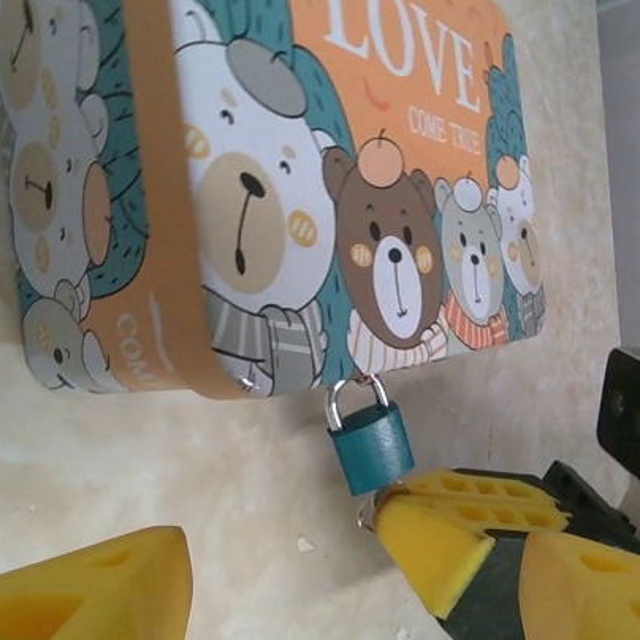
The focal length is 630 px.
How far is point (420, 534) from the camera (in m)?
0.207
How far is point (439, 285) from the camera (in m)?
0.179
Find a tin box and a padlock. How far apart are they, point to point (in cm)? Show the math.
Tin box: pixel (251, 156), depth ≈ 12.2 cm
Padlock: pixel (371, 444), depth ≈ 20.0 cm
Difference across the image ≈ 7.5 cm
Depth difference = 20.0 - 12.2 = 7.8 cm
Straight-line distance = √(difference across the image² + depth difference²) = √(7.5² + 7.8²) = 10.8 cm
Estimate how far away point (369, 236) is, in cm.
15.4
